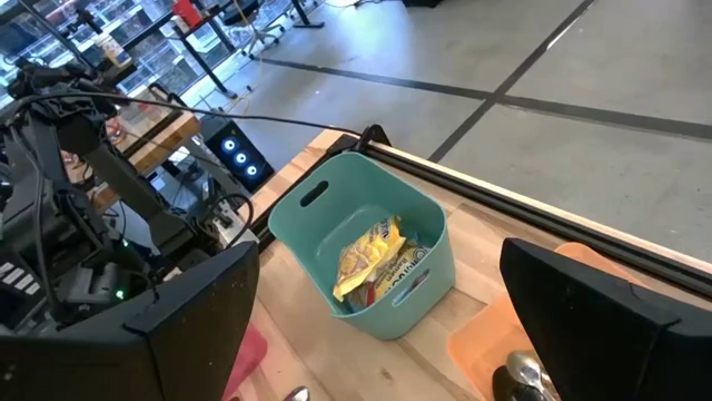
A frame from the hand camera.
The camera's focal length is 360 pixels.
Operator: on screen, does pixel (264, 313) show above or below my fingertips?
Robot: below
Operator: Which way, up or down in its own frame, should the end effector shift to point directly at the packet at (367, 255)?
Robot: down
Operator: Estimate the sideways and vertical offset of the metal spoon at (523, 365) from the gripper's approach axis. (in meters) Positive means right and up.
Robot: [0.169, -0.246]
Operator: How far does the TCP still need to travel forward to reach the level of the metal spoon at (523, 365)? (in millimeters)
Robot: 200
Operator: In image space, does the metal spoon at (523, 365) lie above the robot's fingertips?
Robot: no
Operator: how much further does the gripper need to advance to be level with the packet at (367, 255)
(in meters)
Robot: 0.333
